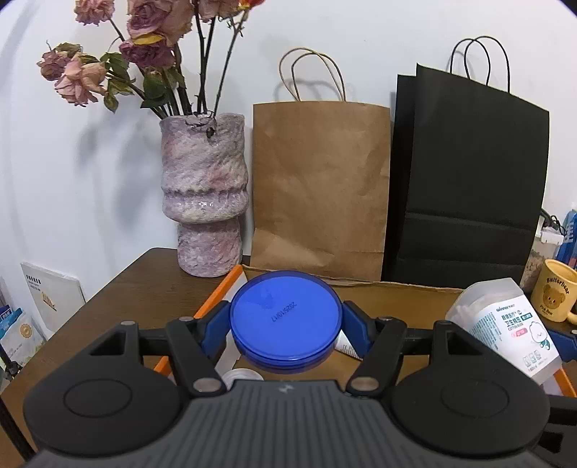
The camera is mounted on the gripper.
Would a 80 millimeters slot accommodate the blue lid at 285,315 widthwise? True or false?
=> True.
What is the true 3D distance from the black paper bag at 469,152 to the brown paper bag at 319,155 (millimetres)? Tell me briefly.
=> Roughly 211 millimeters.
